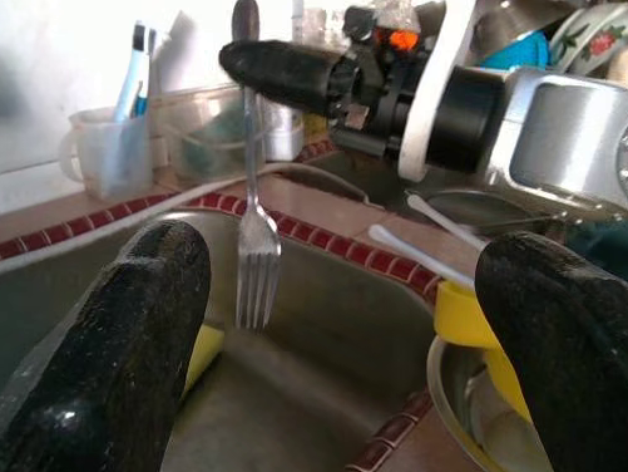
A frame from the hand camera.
Estimate the camera's range to the point at (x=505, y=275). Measure in mm. Digits only.
95
The fork @ (x=257, y=247) and the point at (x=206, y=224): distance in mm? Digits only.
237
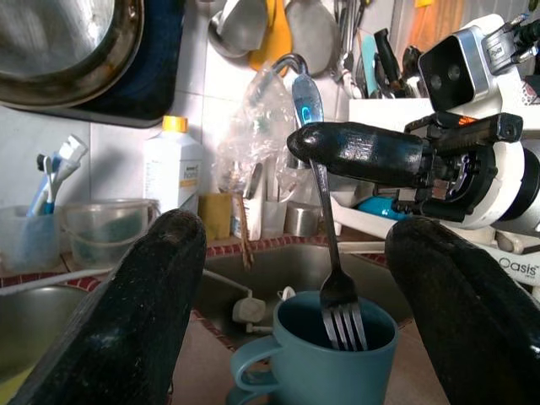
Estimate the camera's range to the point at (x=82, y=13). Measure in mm. Digits only.
403
The point at (x=138, y=129) and the point at (x=418, y=18): distance in mm? Digits only.
746
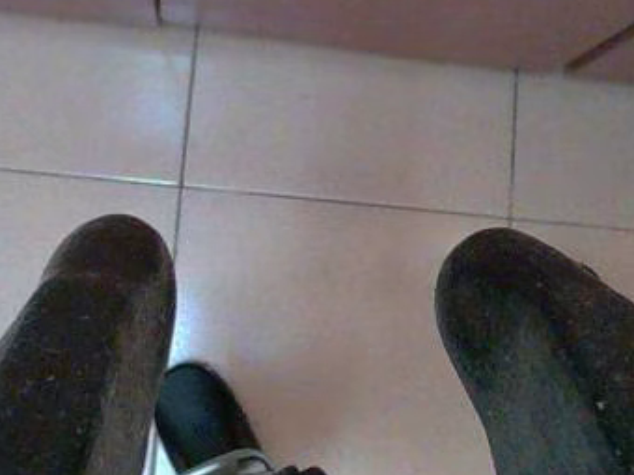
Estimate the camera's range to the floor tiles @ (x=6, y=90). Measure in mm. Digits only.
638
The floor tiles @ (x=6, y=90) and the point at (x=605, y=349): distance in mm? Digits only.
655
